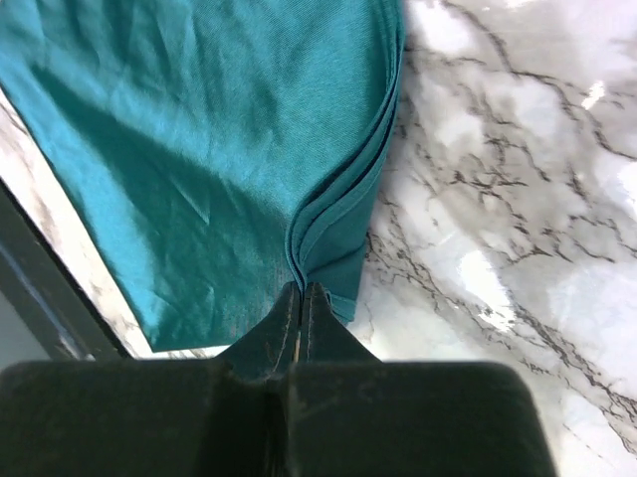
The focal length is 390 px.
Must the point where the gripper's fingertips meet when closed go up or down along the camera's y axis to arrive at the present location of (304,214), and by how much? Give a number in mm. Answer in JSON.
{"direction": "up", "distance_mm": 30}

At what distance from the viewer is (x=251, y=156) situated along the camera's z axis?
19.3 centimetres

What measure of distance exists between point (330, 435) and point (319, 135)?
15.5 cm

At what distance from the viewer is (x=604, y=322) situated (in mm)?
150

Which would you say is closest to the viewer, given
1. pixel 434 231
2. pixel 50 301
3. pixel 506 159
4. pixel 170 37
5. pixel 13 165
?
pixel 506 159

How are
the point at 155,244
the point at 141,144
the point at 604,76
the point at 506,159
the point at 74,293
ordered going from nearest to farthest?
the point at 604,76, the point at 506,159, the point at 141,144, the point at 155,244, the point at 74,293

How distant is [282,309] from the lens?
0.371ft

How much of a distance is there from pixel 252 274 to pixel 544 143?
0.514 feet

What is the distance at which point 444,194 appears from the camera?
0.16 meters

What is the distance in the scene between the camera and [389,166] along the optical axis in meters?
0.17

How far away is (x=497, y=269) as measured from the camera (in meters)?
0.16

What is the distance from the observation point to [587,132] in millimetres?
129

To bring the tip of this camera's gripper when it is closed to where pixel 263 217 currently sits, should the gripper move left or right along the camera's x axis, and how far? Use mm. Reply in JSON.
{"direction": "left", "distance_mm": 24}

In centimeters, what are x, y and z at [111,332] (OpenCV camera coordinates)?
(-18.3, 8.0, 33.8)

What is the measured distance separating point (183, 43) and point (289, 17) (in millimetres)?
60

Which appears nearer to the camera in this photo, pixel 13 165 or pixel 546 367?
pixel 546 367

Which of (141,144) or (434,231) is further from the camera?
(141,144)

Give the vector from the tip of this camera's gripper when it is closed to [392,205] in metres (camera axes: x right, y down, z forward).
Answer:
(0.037, -0.035, 0.023)

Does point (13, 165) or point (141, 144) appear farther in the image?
point (13, 165)

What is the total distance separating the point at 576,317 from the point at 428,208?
73 millimetres

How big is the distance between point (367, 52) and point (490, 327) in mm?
127

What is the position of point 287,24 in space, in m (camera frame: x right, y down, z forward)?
(-0.014, -0.090, 0.161)

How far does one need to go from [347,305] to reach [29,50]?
0.797 ft

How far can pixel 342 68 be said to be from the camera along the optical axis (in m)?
0.16

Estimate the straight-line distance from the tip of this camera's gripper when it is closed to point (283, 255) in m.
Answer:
0.06

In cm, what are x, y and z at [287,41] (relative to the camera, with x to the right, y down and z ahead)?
(-1.4, -8.4, 16.3)

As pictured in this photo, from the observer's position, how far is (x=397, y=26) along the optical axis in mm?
142
